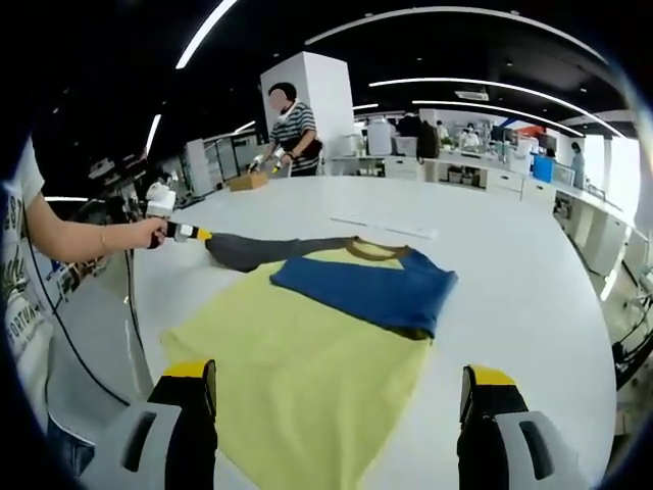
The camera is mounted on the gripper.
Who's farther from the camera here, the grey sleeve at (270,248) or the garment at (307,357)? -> The grey sleeve.
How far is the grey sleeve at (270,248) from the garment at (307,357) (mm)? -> Around 315 millimeters.
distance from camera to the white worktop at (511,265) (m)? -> Somewhere near 0.321 meters.
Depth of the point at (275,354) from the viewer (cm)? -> The point at (275,354) sits about 24.4 centimeters away.
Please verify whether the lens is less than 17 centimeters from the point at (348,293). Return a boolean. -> False
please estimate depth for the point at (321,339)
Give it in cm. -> Around 25.8 centimeters.
